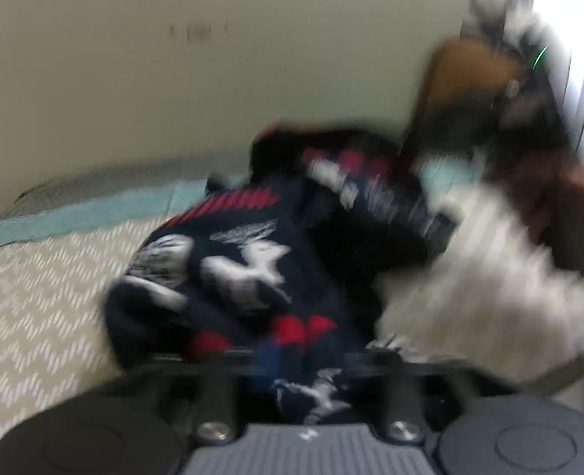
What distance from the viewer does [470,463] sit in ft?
0.14

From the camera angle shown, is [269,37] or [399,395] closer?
[399,395]

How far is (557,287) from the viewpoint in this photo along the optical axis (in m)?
0.23

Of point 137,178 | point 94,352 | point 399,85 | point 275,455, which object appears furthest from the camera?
point 399,85

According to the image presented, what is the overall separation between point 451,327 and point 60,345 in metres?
0.28

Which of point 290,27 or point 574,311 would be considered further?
point 290,27

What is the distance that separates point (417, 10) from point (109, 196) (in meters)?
0.53

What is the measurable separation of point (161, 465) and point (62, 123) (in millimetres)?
569

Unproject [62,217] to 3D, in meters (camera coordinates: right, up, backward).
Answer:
(-0.288, 0.030, -0.327)

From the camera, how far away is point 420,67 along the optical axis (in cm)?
45.2

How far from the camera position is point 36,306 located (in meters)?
0.21

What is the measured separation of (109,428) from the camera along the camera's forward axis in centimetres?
5.2

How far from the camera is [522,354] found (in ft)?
0.58

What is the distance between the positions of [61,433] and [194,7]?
0.49 metres

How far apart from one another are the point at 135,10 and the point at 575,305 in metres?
0.65

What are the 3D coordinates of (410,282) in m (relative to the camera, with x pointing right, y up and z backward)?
(0.091, -0.034, -0.233)

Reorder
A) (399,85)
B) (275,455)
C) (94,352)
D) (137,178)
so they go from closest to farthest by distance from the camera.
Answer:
(275,455) → (94,352) → (137,178) → (399,85)

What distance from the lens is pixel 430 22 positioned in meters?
0.40

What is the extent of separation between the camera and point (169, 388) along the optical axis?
0.236 feet

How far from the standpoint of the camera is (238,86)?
448mm

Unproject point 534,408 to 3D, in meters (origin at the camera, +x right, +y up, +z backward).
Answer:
(0.057, -0.040, -0.051)

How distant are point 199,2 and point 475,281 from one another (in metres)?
0.48
